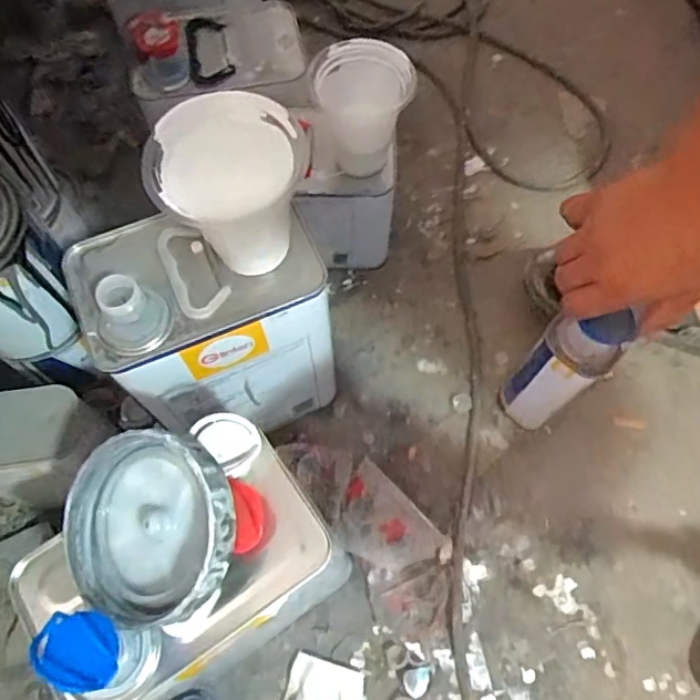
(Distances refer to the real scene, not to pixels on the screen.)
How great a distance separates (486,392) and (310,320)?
0.288 metres

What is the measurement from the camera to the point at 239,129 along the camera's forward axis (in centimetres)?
36.6

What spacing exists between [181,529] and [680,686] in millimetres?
478

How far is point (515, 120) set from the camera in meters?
0.832

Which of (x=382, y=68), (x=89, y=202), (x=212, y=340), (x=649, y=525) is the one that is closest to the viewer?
(x=212, y=340)

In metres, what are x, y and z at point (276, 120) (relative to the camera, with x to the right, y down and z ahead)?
(-0.043, -0.133, 0.362)

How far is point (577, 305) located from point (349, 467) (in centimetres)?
29.2

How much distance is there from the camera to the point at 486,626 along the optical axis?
577 millimetres

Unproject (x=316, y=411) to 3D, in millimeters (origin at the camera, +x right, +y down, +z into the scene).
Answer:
(-36, 65, 659)

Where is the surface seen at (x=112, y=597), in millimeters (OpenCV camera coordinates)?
(-129, 135, 341)

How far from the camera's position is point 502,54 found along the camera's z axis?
34.96 inches

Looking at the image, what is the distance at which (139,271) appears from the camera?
433 millimetres

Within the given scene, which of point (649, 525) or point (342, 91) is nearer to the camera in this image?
point (342, 91)

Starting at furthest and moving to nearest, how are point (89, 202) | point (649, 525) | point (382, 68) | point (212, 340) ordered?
point (89, 202), point (649, 525), point (382, 68), point (212, 340)

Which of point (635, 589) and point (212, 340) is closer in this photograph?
point (212, 340)

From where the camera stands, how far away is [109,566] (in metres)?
0.351

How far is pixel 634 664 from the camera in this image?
559 mm

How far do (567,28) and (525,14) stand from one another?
0.215 ft

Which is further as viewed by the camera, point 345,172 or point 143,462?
point 345,172

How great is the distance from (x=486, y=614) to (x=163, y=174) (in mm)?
474

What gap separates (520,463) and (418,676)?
223mm

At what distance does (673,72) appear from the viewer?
2.879ft

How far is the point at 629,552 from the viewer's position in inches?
23.79
